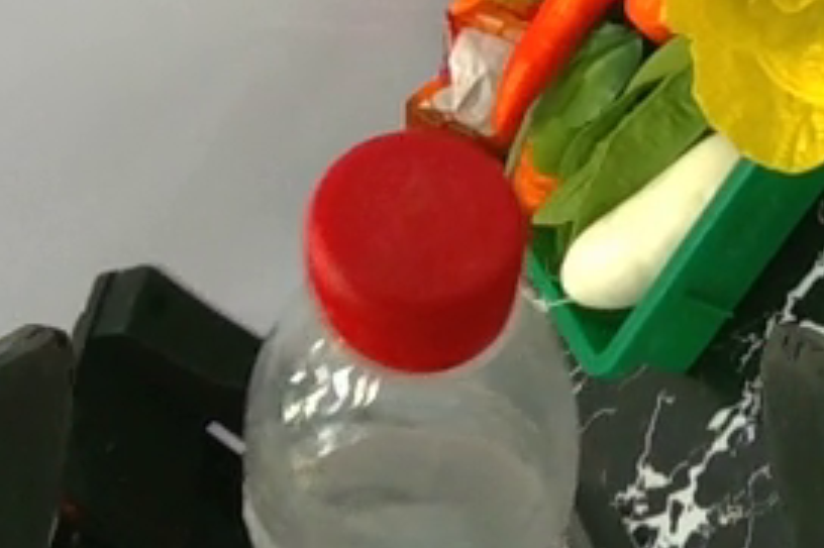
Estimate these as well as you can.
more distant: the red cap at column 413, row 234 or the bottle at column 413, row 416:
bottle
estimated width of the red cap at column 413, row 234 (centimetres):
2.9
